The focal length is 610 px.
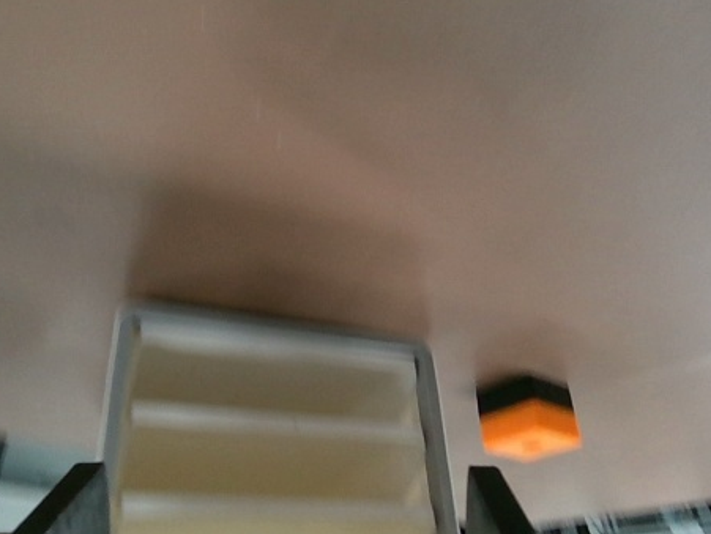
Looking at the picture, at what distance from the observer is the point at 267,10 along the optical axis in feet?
0.90

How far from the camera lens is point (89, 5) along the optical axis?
0.876ft

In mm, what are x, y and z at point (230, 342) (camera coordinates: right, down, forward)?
(-106, 64, 513)

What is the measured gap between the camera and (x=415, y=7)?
0.28m

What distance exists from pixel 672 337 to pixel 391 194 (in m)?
0.36

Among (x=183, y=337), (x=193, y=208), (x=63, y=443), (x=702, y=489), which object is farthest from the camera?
(x=702, y=489)

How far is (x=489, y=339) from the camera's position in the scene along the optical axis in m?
0.58

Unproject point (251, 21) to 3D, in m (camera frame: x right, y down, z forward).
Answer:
(-0.048, -0.113, 0.278)

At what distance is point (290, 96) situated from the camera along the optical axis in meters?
0.32

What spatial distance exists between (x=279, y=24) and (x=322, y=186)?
119 mm

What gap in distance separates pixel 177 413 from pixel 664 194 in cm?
37.9

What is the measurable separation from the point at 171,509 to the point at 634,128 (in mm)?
391

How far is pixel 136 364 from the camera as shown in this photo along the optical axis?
1.549ft

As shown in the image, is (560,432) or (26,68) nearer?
(26,68)

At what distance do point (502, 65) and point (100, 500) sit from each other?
26.3 cm

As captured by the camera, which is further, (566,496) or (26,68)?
(566,496)

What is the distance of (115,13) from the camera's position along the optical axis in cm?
27.1

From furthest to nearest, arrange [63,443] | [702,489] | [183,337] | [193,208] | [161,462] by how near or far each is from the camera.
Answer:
[702,489] → [63,443] → [183,337] → [161,462] → [193,208]

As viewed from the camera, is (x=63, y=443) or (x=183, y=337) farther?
(x=63, y=443)

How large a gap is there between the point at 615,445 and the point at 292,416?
0.59 m

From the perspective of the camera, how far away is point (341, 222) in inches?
16.31

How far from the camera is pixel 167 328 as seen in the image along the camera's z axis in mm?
491

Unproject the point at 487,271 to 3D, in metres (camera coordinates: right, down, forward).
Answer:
(0.101, 0.004, 0.474)
